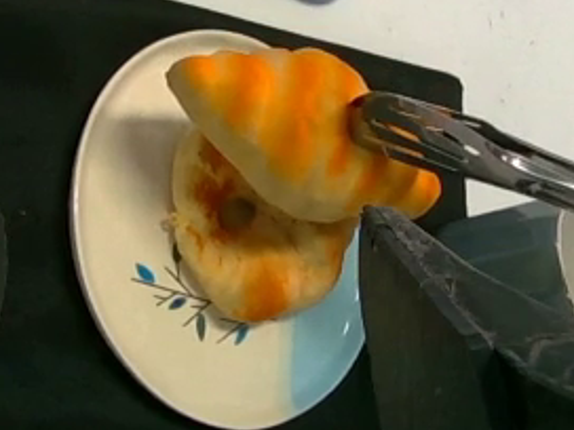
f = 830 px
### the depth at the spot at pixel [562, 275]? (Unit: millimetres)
457

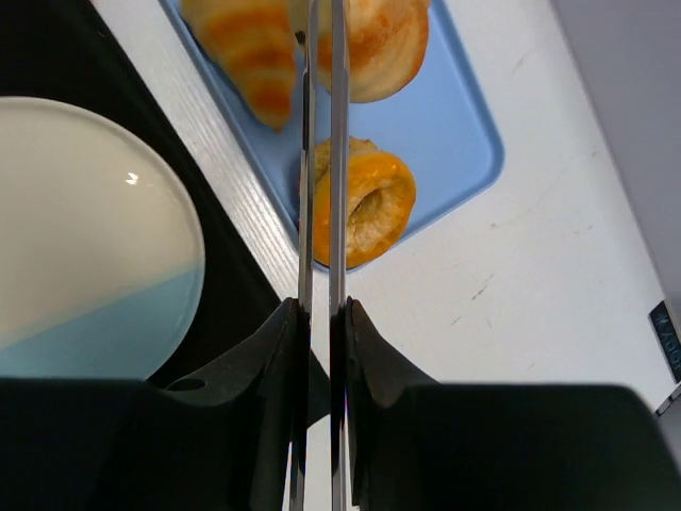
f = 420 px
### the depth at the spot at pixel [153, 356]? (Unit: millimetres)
293

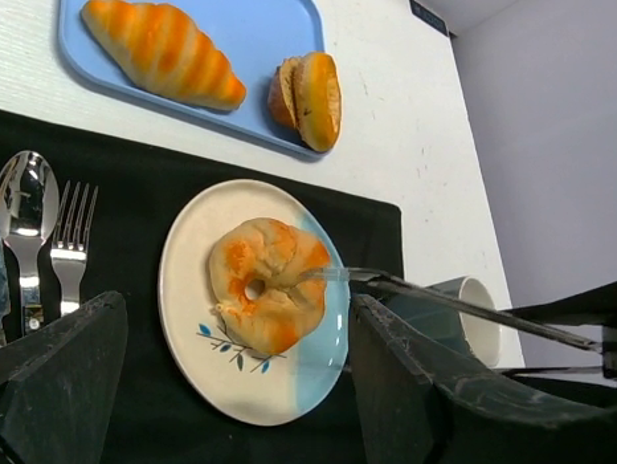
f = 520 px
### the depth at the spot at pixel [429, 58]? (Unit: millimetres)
860

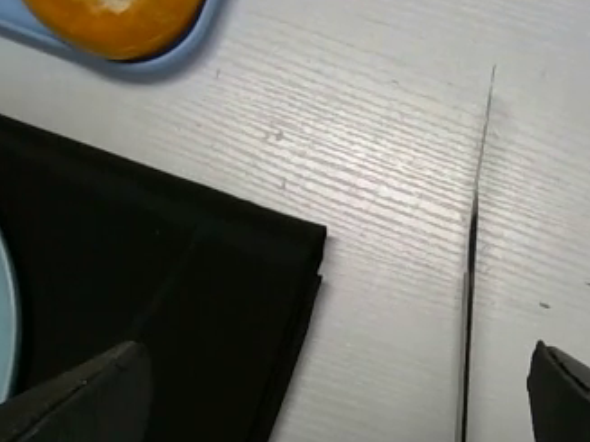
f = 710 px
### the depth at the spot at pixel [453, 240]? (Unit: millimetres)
306

